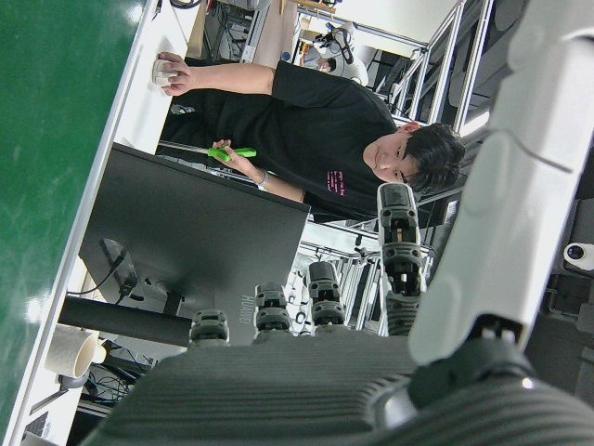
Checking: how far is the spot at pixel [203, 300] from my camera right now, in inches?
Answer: It's roughly 23.8 in from the lens.
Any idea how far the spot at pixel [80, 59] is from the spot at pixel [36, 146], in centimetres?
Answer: Looks like 4.5 cm.
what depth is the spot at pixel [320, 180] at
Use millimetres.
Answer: The spot at pixel [320, 180] sits about 1345 mm away.
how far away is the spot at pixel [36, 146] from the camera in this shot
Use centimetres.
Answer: The depth is 17.9 cm.
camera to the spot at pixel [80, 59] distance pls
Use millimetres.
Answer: 193 mm from the camera.
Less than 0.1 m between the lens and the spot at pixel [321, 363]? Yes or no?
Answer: Yes.
